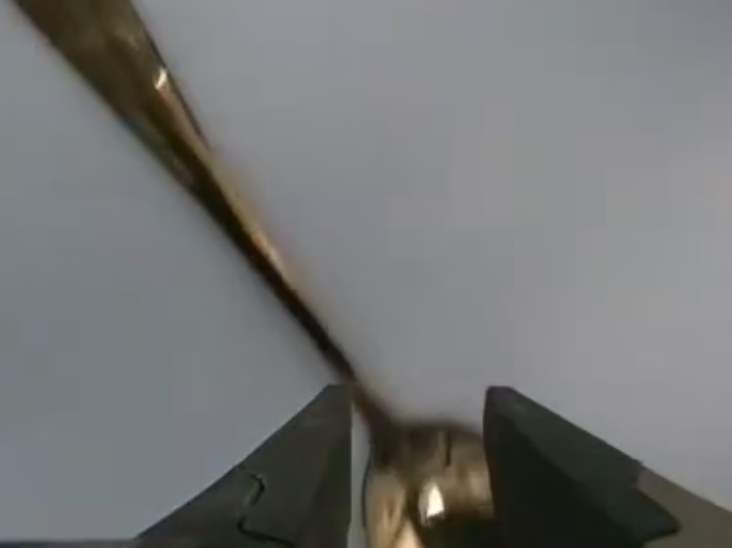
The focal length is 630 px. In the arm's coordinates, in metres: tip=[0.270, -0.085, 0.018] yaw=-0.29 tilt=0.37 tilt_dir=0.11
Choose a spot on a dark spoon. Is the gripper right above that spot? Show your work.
Dark spoon: pixel (176, 134)
Going straight down, the gripper lands at: (372, 370)
Error right in the picture ≈ -0.036 m
Error up in the picture ≈ 0.049 m
Picture right, in the arm's axes = (cos(yaw), sin(yaw)) = (cos(-0.29), sin(-0.29)) = (0.958, -0.286)
Picture up, in the arm's axes = (-sin(yaw), cos(yaw)) = (0.286, 0.958)
Move = error right × picture right + error up × picture up = -0.036 × (0.958, -0.286) + 0.049 × (0.286, 0.958) = (-0.020, 0.057) m
New position = tip + move = (0.270, -0.085) + (-0.020, 0.057) = (0.250, -0.028) m
Distance to move = √((-0.020)² + 0.057²) = 0.060 m
Lined up (within 0.02 m)? 0.060 ≥ 0.02, so no
